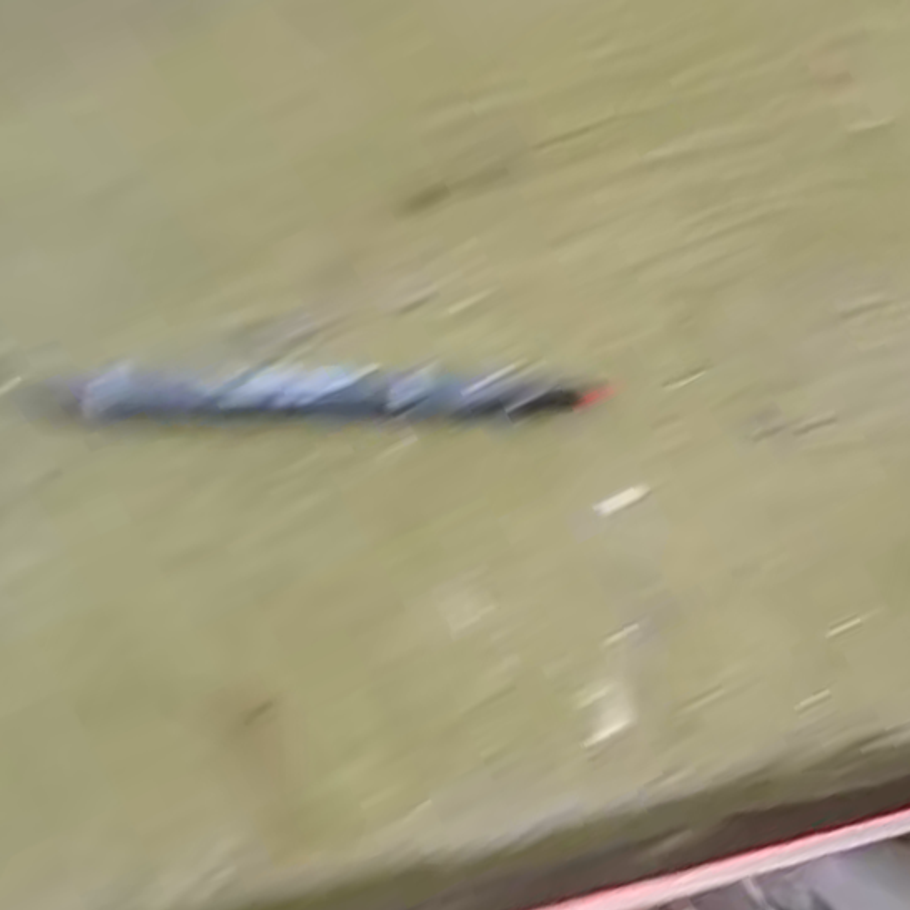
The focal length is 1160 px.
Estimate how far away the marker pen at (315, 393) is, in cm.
23.7
